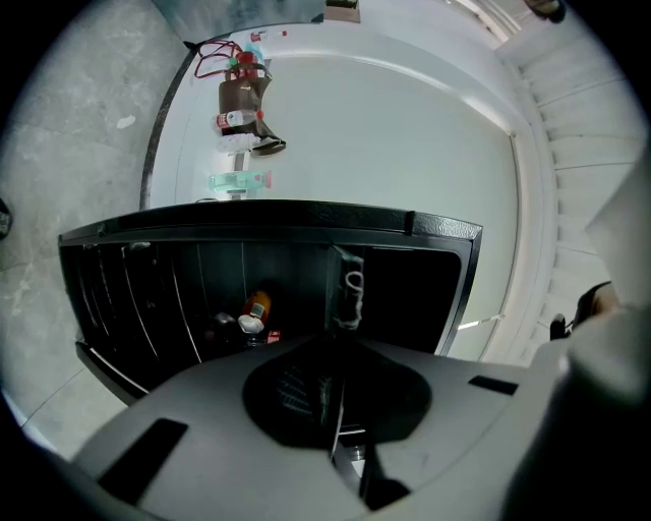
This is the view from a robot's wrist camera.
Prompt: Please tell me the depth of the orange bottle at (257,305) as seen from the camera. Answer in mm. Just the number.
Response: 348

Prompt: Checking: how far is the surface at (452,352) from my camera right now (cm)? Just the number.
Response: 99.2

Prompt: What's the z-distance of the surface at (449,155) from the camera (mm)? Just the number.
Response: 689

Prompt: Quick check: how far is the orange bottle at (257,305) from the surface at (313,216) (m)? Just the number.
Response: 0.318

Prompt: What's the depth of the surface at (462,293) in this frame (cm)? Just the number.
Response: 15.1

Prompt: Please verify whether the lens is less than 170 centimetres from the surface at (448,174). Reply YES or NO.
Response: YES

